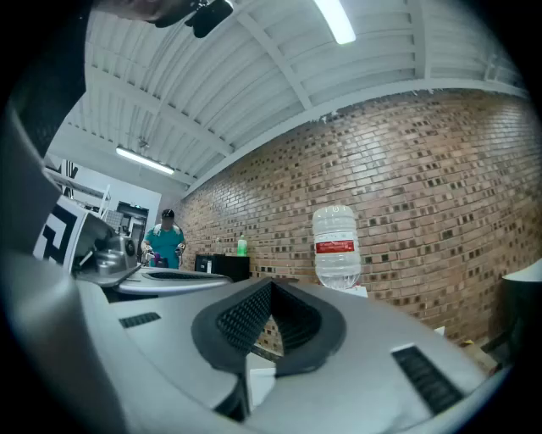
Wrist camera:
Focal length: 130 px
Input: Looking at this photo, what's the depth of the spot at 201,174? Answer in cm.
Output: About 262.4 centimeters.
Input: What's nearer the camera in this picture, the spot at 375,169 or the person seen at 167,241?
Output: The spot at 375,169.
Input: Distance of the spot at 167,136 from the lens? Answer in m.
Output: About 1.674 meters.
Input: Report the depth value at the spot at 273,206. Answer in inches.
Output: About 47.6 inches.
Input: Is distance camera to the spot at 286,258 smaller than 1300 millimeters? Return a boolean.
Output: True
